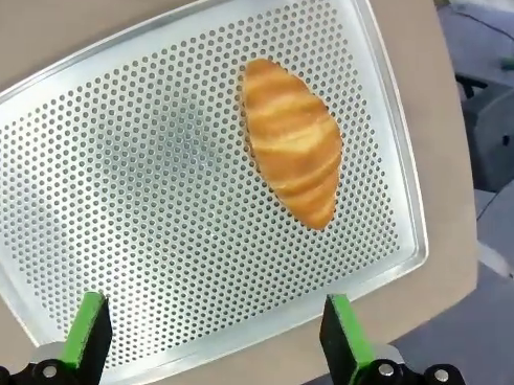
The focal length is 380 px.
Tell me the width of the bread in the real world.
~69 millimetres
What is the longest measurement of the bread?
~137 millimetres
